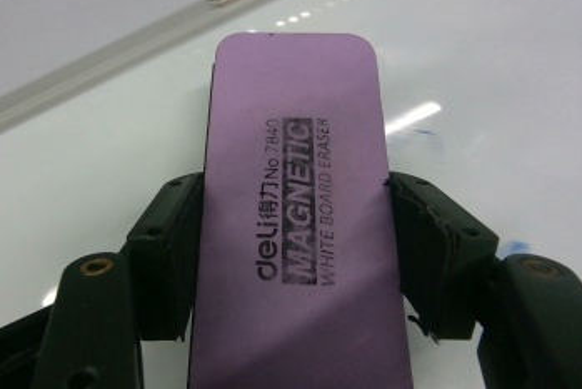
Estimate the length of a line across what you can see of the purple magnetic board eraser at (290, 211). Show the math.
Physical span ~ 4.5 cm
Endpoints: (204, 211), (391, 211)
Apparent span = 391 - 204 = 187 px
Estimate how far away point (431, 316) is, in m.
0.071
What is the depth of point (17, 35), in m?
0.184
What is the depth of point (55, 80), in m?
0.158
